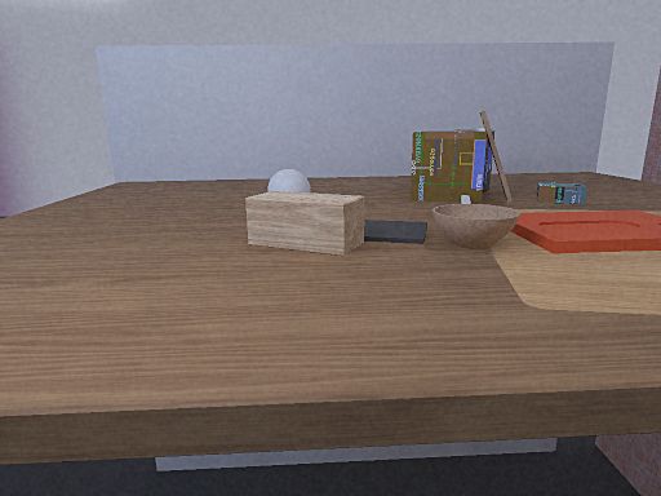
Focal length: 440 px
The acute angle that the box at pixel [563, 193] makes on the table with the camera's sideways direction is 20°.
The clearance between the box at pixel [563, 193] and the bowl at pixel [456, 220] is 26 cm.
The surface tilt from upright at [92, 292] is 90°.
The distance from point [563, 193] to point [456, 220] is 35 cm.
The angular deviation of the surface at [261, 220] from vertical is 0°.
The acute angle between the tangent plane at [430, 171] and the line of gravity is 0°.
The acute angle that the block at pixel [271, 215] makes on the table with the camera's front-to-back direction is 64°.
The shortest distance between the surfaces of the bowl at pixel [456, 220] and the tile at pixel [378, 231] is 2 cm.
